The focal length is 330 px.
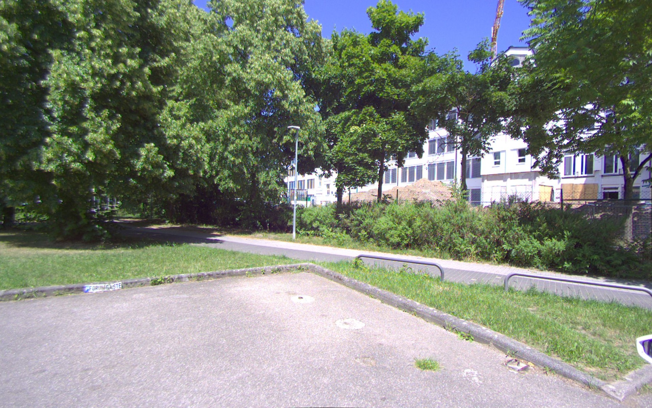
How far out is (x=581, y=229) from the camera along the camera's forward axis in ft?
28.7

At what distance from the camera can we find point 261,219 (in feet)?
61.4

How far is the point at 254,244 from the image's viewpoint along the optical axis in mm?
10267

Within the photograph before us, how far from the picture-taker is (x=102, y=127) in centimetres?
890

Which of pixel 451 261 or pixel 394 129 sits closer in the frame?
pixel 451 261

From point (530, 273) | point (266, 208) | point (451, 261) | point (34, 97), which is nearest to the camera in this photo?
point (530, 273)

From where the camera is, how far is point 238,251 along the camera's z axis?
841cm

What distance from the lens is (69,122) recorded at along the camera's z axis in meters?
9.06

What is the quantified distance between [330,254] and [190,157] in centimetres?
625

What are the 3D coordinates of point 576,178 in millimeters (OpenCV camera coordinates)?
(27584, -2989, 37264)

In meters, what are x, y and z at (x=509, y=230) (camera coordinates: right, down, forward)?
(5.18, 0.65, 9.58)

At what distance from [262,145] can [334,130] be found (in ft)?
12.2

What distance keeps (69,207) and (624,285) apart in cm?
1527

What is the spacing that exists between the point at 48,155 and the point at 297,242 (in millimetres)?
7089

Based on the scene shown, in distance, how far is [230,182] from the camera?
1528 cm

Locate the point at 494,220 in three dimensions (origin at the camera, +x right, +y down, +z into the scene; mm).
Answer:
(4716, 386, 9502)

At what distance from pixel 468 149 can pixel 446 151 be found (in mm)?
43410

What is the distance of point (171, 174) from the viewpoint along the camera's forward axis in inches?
444

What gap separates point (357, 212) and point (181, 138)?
6.70 metres

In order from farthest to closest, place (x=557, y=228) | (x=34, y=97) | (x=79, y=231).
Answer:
(x=79, y=231) → (x=34, y=97) → (x=557, y=228)

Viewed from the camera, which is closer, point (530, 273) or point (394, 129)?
point (530, 273)

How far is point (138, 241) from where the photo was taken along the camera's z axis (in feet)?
33.0

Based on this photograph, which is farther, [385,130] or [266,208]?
[266,208]
